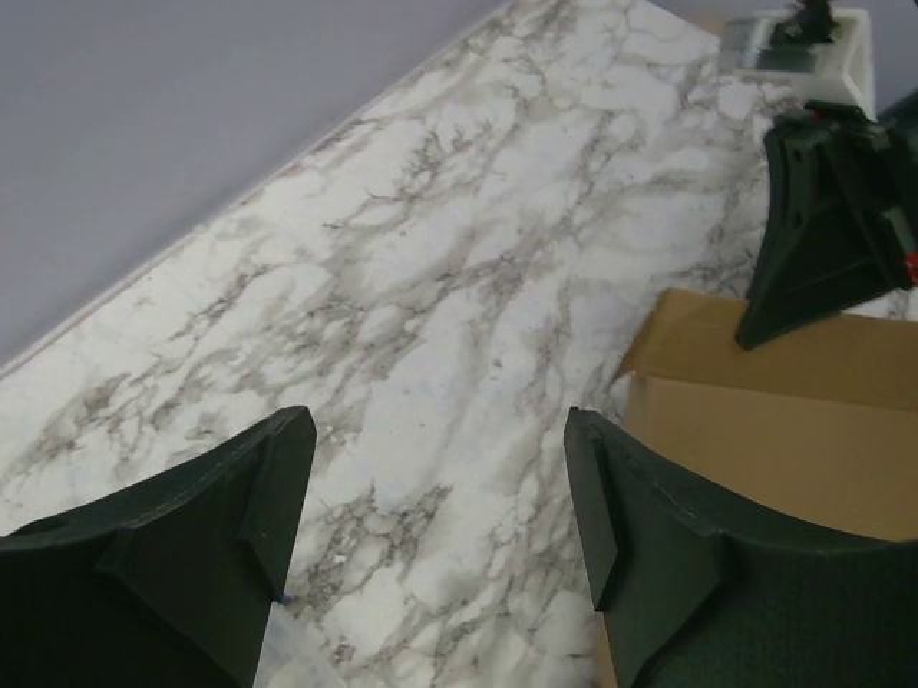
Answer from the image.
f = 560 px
What's the fingertip-to-target distance if the target is the paper box at (801, 423)? Use m.
0.302
